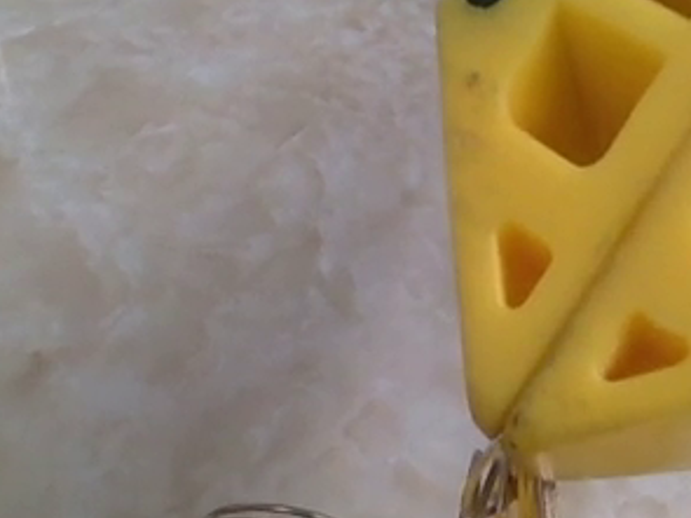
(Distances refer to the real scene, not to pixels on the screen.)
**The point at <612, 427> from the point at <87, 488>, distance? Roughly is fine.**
approx. 10 in

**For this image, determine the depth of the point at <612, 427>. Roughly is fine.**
approx. 3 in

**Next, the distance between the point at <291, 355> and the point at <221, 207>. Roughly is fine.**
approx. 4 in

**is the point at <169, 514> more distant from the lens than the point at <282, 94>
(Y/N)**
N

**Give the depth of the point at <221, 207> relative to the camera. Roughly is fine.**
approx. 16 in

